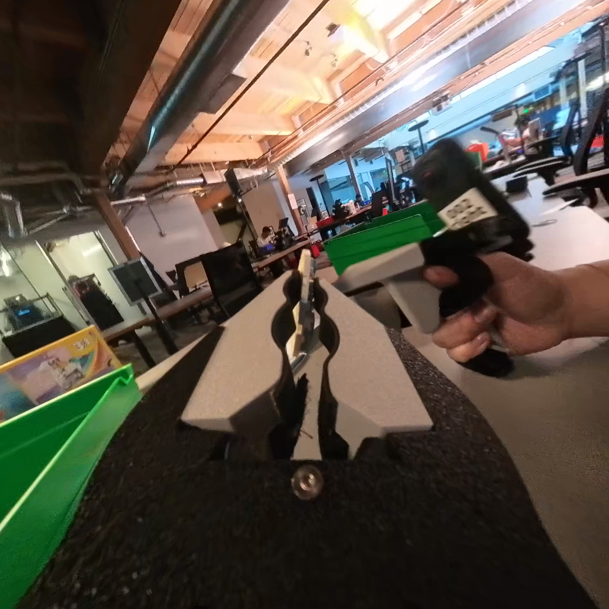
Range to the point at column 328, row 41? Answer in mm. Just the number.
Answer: 4014
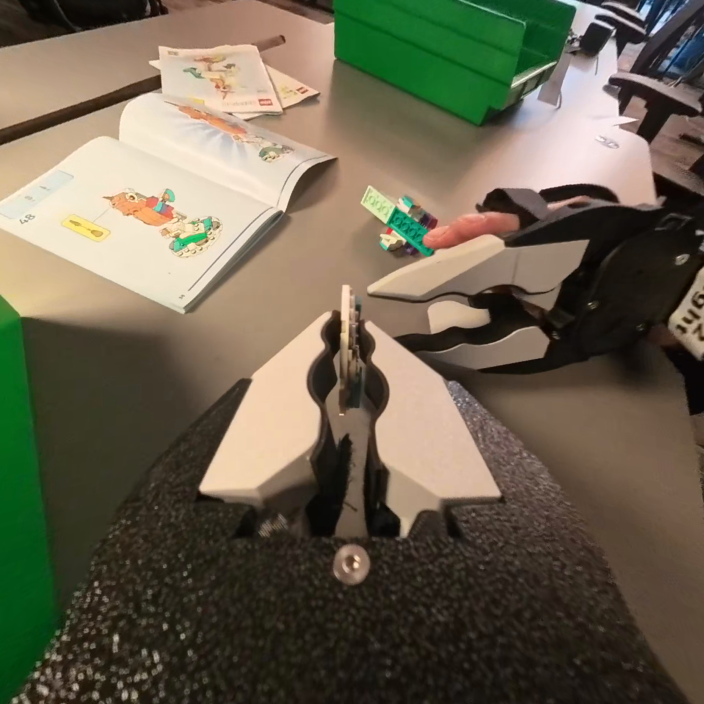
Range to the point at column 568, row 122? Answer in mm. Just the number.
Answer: 485
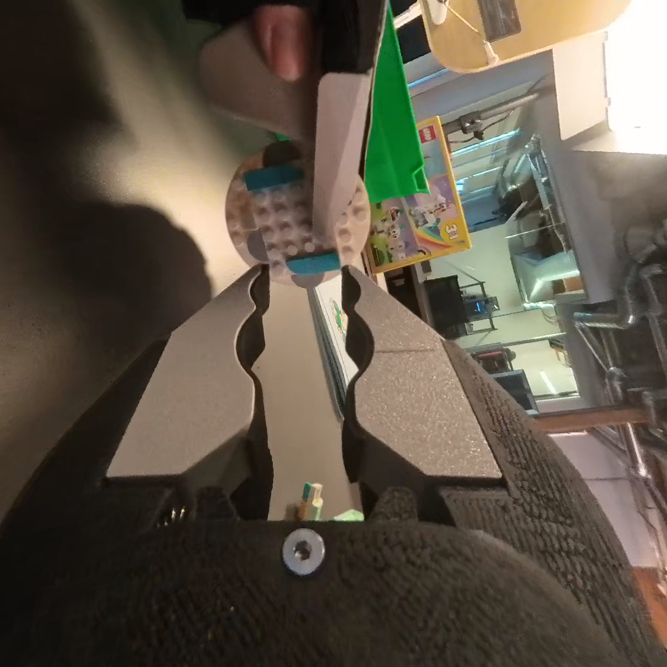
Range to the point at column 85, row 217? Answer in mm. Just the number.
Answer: 100
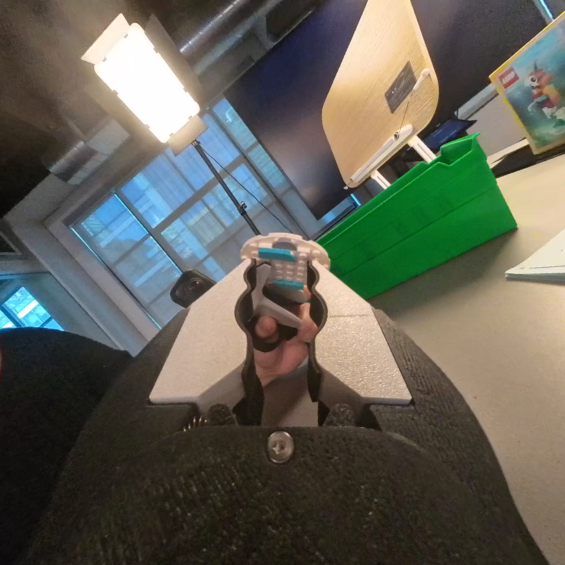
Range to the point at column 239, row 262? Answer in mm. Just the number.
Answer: 3063
